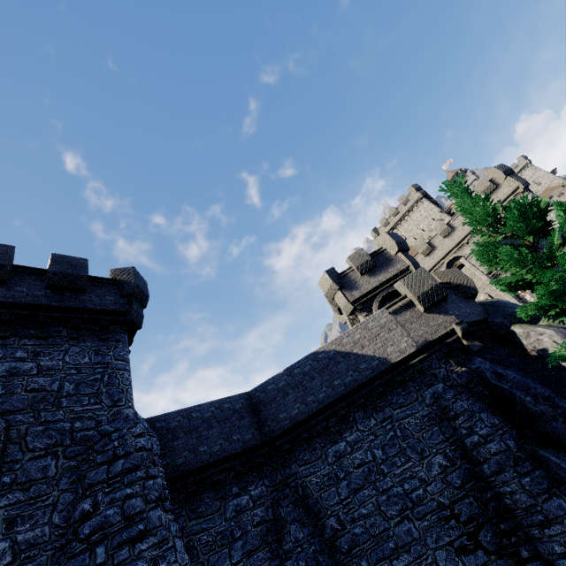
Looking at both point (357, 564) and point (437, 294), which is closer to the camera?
point (357, 564)

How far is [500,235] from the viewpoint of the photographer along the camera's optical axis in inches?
383

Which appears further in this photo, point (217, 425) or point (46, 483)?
point (217, 425)

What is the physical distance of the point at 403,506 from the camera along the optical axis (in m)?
10.8

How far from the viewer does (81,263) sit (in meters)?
12.7

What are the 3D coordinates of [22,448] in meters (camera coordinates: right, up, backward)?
(-7.40, -4.71, -8.04)

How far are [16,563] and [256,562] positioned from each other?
754cm

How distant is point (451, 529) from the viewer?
33.0 ft

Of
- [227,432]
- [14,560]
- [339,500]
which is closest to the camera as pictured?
[14,560]

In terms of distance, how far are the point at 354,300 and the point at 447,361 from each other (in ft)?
25.7

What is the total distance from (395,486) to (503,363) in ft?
21.9

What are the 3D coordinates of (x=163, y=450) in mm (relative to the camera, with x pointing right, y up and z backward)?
(-4919, -6880, -11617)

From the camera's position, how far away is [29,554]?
6.79m

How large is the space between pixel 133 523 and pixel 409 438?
33.5 feet

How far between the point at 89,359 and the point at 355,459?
1153cm

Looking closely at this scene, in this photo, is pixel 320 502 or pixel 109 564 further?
pixel 320 502

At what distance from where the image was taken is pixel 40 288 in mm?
11297

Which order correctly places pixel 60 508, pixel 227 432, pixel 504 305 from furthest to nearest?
pixel 504 305
pixel 227 432
pixel 60 508

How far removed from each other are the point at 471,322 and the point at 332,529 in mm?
10696

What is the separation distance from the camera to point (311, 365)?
14.3 metres

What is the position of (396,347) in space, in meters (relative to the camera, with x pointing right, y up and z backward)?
(5.32, -3.00, -13.26)

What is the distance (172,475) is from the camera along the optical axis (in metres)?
11.1

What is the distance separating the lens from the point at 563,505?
330 inches
